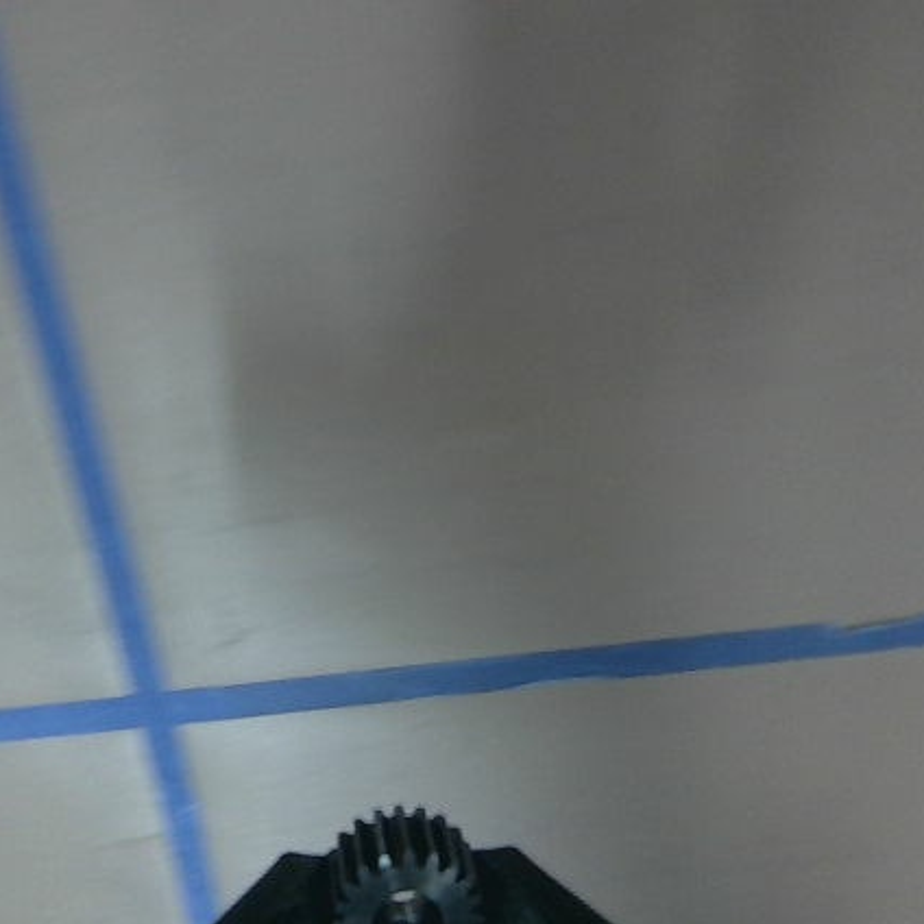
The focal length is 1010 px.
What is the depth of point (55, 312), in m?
0.236
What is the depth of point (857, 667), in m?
0.264
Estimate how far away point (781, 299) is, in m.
0.233
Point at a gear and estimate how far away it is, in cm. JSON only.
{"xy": [382, 872], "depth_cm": 14.1}
